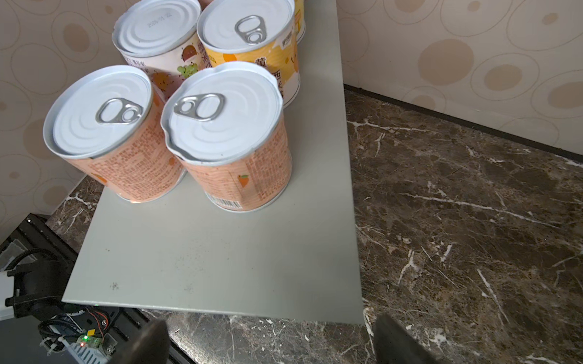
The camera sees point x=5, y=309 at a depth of 33.9 cm.
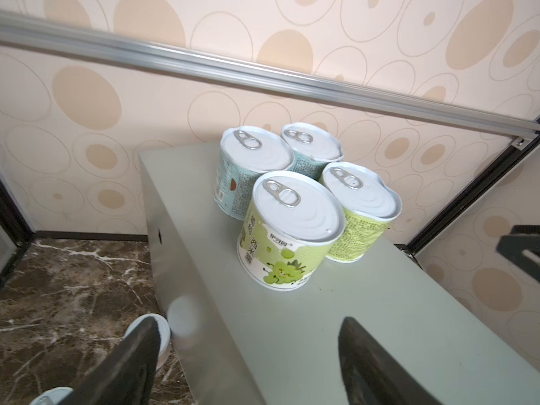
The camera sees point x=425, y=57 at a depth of 46.0 cm.
